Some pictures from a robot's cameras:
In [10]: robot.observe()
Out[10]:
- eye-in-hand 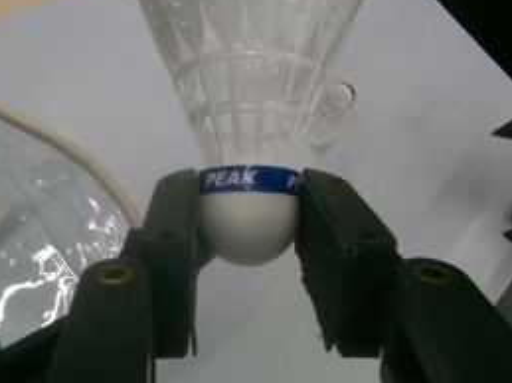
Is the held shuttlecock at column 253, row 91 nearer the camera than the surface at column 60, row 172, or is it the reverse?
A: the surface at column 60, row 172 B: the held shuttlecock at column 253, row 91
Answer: B
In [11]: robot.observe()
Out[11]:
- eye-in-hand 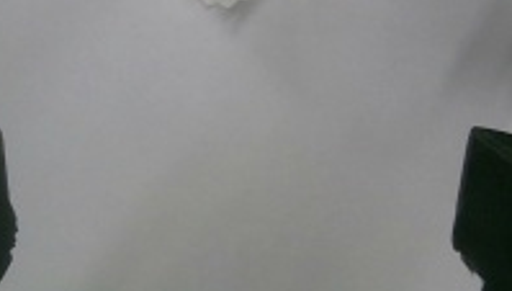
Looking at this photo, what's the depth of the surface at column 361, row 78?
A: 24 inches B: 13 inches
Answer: B
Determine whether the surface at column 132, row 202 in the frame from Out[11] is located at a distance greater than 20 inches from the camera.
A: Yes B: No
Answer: B
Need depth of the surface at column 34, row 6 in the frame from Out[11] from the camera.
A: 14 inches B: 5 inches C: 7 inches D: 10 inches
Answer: D
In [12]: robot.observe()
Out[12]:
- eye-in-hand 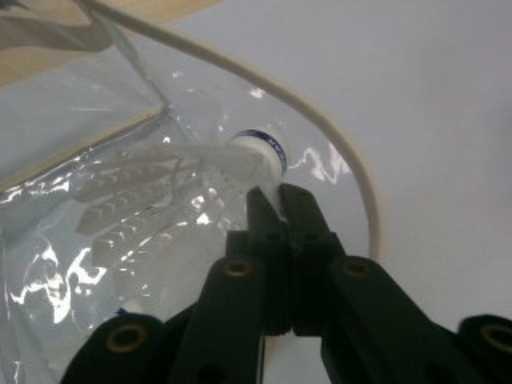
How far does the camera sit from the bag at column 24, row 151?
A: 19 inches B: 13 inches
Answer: B
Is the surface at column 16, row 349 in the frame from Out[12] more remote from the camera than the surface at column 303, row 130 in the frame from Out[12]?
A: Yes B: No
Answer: B
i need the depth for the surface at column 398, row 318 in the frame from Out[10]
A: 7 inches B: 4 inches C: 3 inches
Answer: C
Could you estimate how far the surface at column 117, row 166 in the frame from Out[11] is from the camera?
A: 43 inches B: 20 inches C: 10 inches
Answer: C
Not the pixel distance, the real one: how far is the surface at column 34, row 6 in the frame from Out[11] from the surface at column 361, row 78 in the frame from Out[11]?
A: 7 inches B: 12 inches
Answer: A
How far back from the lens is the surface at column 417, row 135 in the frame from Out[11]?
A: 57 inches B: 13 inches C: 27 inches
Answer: B
